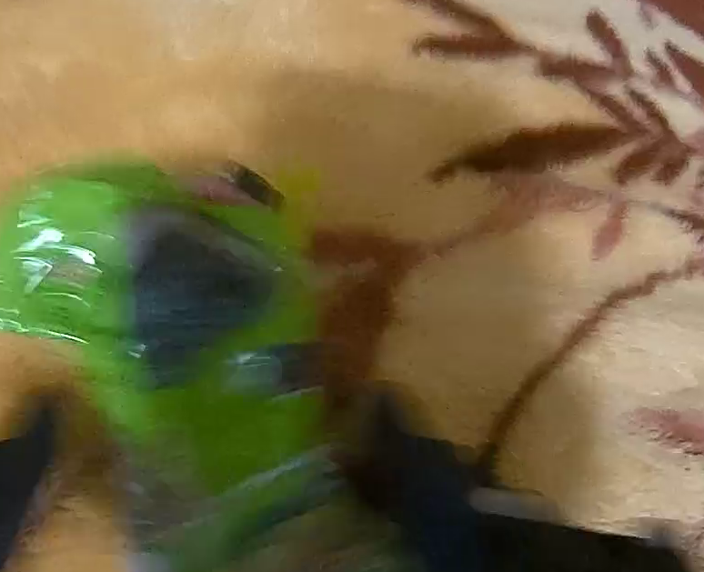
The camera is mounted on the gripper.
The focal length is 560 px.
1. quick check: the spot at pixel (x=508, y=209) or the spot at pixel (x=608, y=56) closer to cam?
spot at pixel (x=508, y=209)
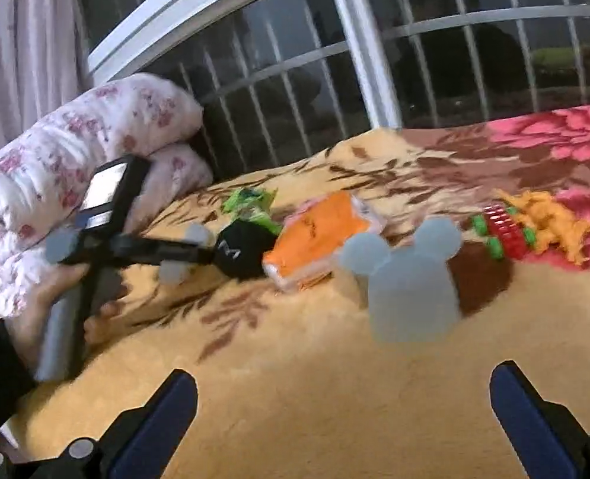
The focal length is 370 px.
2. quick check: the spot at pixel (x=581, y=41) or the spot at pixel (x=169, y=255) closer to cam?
spot at pixel (x=169, y=255)
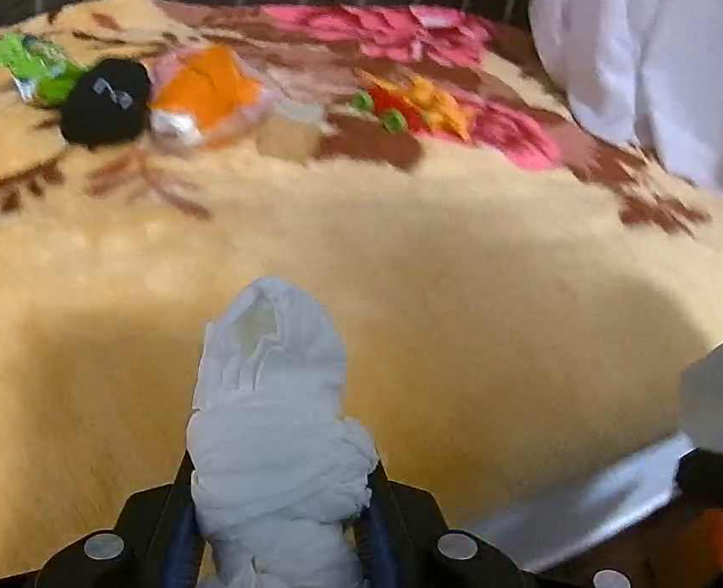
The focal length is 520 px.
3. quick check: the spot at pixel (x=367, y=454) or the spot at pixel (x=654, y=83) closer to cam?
spot at pixel (x=367, y=454)
